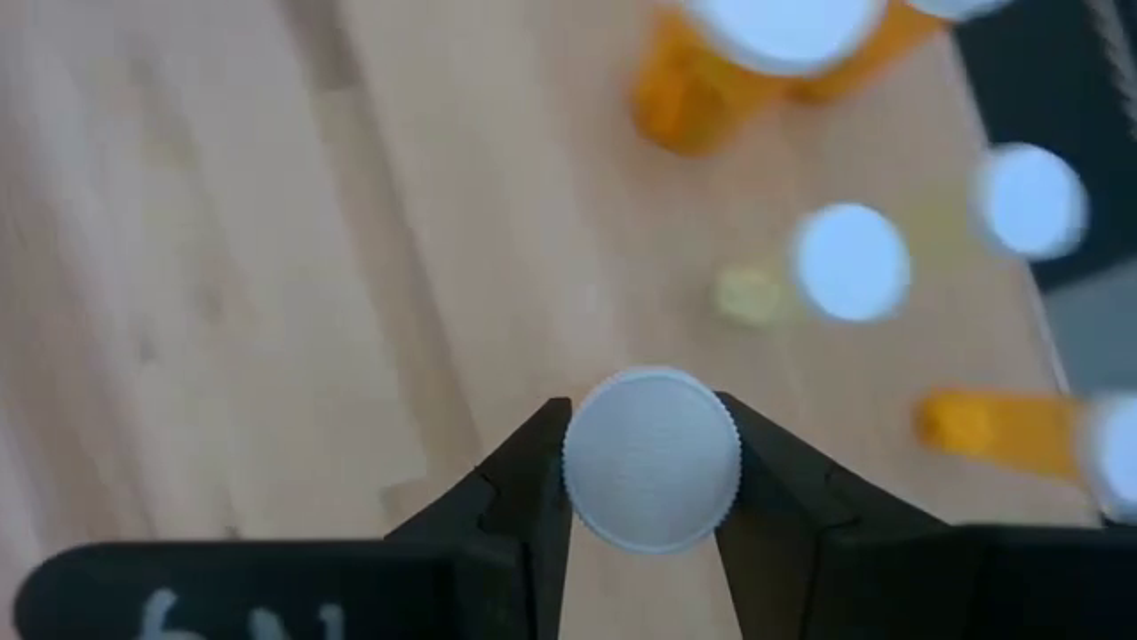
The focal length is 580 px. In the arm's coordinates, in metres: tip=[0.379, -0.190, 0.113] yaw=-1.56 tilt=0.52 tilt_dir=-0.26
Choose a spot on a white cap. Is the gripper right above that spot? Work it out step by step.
White cap: pixel (652, 450)
Where the gripper would land: (632, 421)
Error right in the picture ≈ -0.003 m
Error up in the picture ≈ -0.004 m
Picture right, in the arm's axes = (cos(yaw), sin(yaw)) = (cos(-1.56), sin(-1.56)) = (0.011, -1.000)
Picture up, in the arm's axes = (-sin(yaw), cos(yaw)) = (1.000, 0.011)
Move = error right · picture right + error up · picture up = -0.003 · (0.011, -1.000) + (-0.004) · (1.000, 0.011) = (-0.004, 0.003) m
Target = tip + move = (0.379, -0.190) + (-0.004, 0.003) = (0.375, -0.187) m
Distance to move = √((-0.004)² + 0.003²) = 0.005 m
Lined up (within 0.02 m)? 0.005 < 0.02, so yes
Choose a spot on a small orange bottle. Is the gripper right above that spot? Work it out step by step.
Small orange bottle: pixel (736, 47)
Where the gripper would land: (632, 421)
Error right in the picture ≈ 0.022 m
Error up in the picture ≈ 0.077 m
Picture right, in the arm's axes = (cos(yaw), sin(yaw)) = (cos(-1.56), sin(-1.56)) = (0.011, -1.000)
Picture up, in the arm's axes = (-sin(yaw), cos(yaw)) = (1.000, 0.011)
Move = error right · picture right + error up · picture up = 0.022 · (0.011, -1.000) + 0.077 · (1.000, 0.011) = (0.077, -0.021) m
Target = tip + move = (0.379, -0.190) + (0.077, -0.021) = (0.456, -0.211) m
Distance to move = √(0.077² + (-0.021)²) = 0.080 m
Lined up (within 0.02 m)? 0.080 ≥ 0.02, so no
